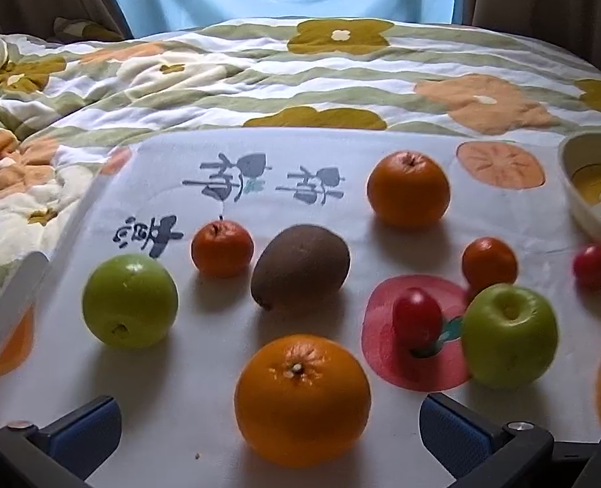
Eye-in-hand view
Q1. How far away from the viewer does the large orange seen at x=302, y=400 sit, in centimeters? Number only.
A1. 18.3

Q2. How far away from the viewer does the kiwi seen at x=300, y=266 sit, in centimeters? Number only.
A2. 26.2

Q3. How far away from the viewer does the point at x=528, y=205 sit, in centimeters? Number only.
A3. 34.7

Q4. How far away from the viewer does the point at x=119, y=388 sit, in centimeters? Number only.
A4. 23.9

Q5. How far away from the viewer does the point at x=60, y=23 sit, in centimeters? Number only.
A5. 147.7

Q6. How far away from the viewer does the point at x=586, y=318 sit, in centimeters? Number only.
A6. 26.2

